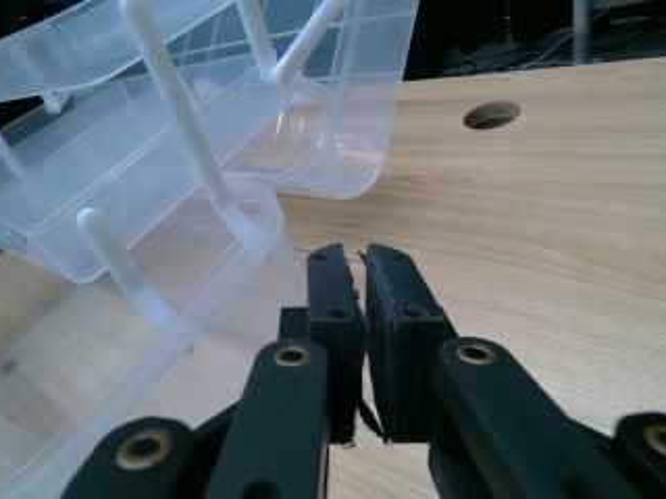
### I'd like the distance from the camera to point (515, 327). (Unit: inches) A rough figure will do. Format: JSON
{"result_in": 10}

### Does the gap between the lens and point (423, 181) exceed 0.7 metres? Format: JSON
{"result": false}

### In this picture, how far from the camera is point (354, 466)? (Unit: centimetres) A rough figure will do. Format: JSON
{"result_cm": 22}

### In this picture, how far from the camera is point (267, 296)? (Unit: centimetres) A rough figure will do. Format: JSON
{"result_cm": 24}

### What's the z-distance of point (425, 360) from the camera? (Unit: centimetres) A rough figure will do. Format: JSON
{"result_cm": 8}

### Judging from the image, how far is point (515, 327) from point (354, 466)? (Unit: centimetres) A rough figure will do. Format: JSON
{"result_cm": 11}

